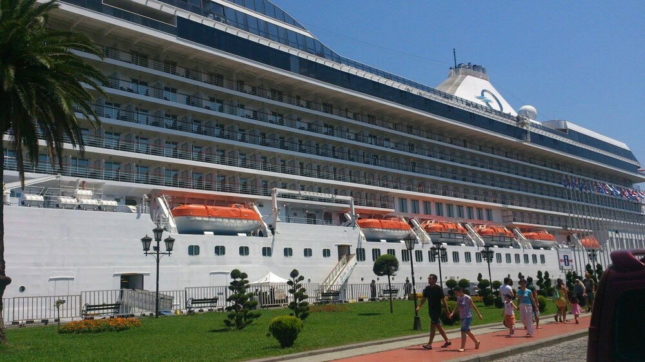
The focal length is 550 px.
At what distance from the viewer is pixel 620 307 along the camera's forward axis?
3.51m

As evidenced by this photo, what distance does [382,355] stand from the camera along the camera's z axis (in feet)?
42.1

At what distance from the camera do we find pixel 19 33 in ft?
52.1

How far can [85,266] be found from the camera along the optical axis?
25.5m

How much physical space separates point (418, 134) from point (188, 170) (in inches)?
1019

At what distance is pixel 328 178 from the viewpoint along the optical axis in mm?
41719

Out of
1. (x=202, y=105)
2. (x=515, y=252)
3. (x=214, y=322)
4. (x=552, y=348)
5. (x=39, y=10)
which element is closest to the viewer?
(x=552, y=348)

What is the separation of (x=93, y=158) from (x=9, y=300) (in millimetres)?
9478

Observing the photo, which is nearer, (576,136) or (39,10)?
(39,10)

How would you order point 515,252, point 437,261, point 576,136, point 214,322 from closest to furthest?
point 214,322, point 437,261, point 515,252, point 576,136

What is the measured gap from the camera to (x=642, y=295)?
3.46 meters

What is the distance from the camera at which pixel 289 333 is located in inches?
545

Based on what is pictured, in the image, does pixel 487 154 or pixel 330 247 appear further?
pixel 487 154

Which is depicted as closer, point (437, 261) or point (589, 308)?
point (589, 308)

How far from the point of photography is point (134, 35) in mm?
32062

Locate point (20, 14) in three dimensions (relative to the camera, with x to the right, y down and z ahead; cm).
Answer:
(-900, -497, 1652)

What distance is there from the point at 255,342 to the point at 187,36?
23943mm

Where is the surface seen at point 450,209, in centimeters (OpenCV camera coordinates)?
(1228, 275, 5316)

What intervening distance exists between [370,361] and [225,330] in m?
8.10

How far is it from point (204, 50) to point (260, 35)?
21.3 feet

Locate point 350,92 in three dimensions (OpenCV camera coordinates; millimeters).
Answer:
(2240, -7079, 44250)

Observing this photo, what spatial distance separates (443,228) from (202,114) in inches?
873

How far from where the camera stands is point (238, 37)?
36.8 metres
